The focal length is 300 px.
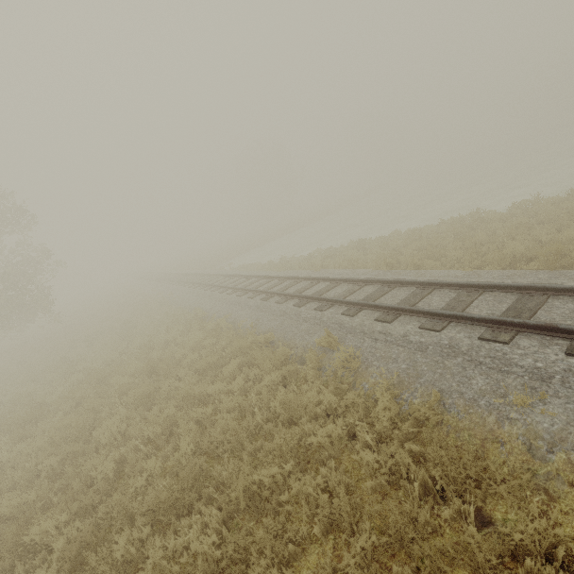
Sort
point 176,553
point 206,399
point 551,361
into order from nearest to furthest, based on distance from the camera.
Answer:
point 176,553
point 551,361
point 206,399

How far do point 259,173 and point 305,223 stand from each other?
21203mm

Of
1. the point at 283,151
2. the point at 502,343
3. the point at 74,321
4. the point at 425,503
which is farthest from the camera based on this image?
the point at 283,151

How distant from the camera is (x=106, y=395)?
988cm

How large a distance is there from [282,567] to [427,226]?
16.1 meters

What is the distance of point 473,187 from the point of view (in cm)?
3005

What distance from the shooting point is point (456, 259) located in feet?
36.2

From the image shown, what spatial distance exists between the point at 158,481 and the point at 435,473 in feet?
14.9

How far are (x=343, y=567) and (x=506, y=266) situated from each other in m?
9.22

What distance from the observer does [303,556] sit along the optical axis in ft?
12.5

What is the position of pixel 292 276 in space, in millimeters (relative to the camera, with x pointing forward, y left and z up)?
(13846, -243, 500)

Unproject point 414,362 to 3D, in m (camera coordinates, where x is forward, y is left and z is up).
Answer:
(5.83, -2.48, -1.45)

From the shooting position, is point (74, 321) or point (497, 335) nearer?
point (497, 335)

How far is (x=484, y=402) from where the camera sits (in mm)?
4439

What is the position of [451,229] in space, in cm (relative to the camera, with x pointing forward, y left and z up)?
(1363, -746, 259)

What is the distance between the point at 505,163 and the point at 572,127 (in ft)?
84.1

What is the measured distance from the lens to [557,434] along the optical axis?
3.68 m

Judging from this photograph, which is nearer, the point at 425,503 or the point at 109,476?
the point at 425,503

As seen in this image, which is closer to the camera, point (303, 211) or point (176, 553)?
point (176, 553)

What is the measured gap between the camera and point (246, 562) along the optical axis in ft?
12.6
